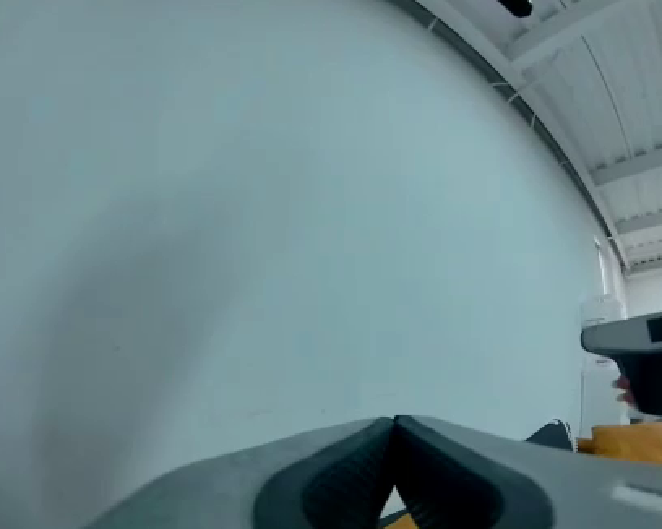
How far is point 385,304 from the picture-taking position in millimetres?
522

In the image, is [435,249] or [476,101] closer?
[435,249]

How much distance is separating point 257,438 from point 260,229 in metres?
0.366

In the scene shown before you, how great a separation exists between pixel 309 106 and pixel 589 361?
6.597 feet

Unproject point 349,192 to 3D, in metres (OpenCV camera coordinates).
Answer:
(0.039, -0.165, 0.562)

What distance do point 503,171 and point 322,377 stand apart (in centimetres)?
117.4

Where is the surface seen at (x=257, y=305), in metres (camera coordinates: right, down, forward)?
(-0.128, 0.069, 0.426)

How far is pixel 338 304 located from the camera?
48.2 cm

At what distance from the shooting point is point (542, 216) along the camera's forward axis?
3.478 feet

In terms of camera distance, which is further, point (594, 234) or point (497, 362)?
point (594, 234)

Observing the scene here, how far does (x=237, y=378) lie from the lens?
1.247ft

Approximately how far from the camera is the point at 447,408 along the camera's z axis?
0.505 m

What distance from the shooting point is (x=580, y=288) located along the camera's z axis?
1.164 meters

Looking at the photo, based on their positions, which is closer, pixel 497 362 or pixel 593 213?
pixel 497 362

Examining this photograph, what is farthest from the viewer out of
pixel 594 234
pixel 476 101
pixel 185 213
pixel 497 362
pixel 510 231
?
pixel 594 234

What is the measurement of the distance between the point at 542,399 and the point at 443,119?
1.252 meters

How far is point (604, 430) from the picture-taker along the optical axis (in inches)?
18.84

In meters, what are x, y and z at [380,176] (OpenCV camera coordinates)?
(0.119, -0.229, 0.613)

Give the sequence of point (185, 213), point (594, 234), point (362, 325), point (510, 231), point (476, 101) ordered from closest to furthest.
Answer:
1. point (185, 213)
2. point (362, 325)
3. point (510, 231)
4. point (476, 101)
5. point (594, 234)

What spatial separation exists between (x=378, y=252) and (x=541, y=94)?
1.967 meters

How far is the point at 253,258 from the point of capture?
0.446 m

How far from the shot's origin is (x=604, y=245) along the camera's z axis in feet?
7.020

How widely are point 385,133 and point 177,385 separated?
29.44 inches
